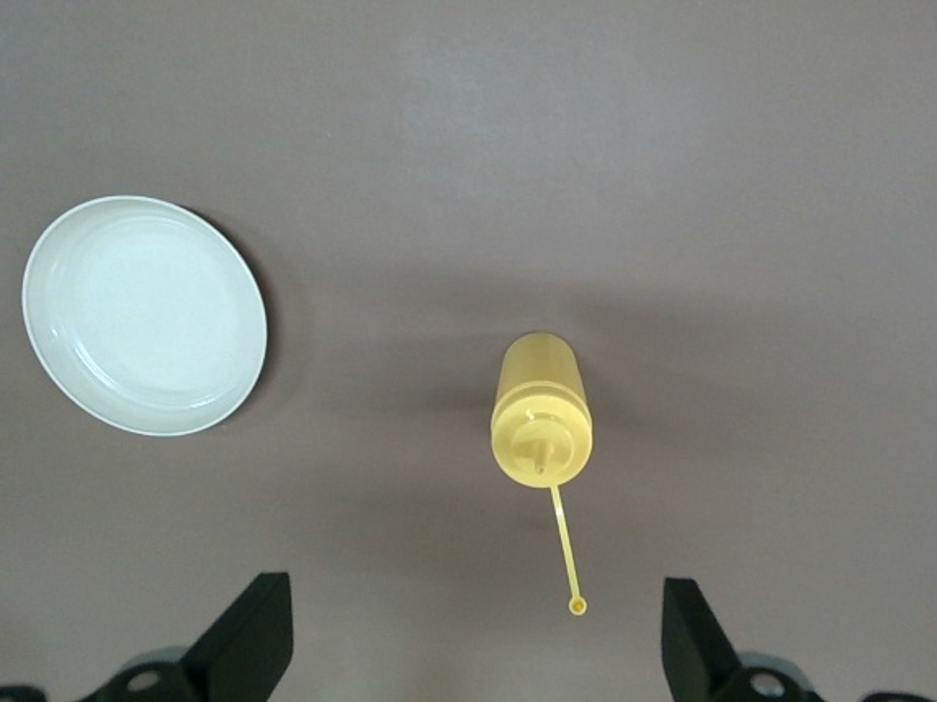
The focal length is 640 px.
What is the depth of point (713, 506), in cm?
57.0
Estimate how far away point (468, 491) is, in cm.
57.1
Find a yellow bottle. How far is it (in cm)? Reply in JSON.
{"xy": [540, 421], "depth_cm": 37.3}
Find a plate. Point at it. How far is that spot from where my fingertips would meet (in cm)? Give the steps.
Where the fingertips would meet: at (482, 593), depth ≈ 16.4 cm
Plate: at (144, 311), depth ≈ 52.8 cm
Ahead = object depth − fingertip depth = 52.8 − 16.4 = 36.4 cm
Right of the fingertips ≈ -30.8 cm
Down from the fingertips ≈ -10.2 cm
Straight-line distance = √(ahead² + right² + down²) = √(36.4² + (-30.8)² + (-10.2)²) = 48.8 cm
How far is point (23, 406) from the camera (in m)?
0.556
